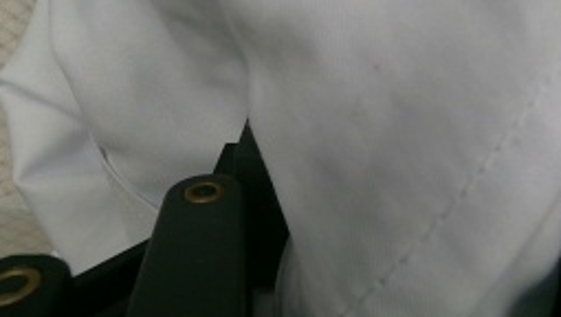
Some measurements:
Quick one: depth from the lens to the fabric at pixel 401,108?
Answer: From the viewpoint of this photo, the fabric at pixel 401,108 is 0.06 meters away.
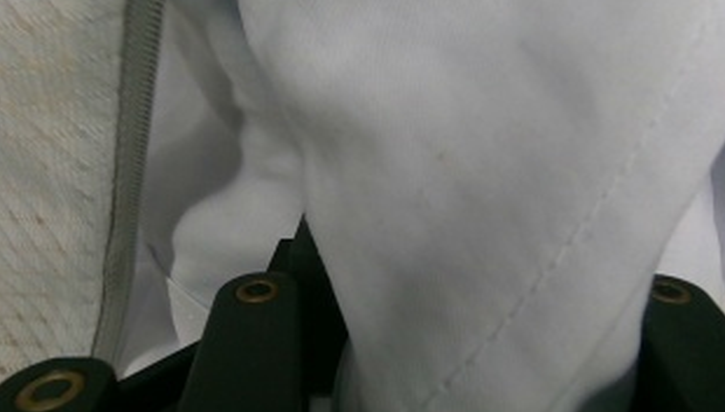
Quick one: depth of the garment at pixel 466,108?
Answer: From the viewpoint of this photo, the garment at pixel 466,108 is 0.06 meters away.
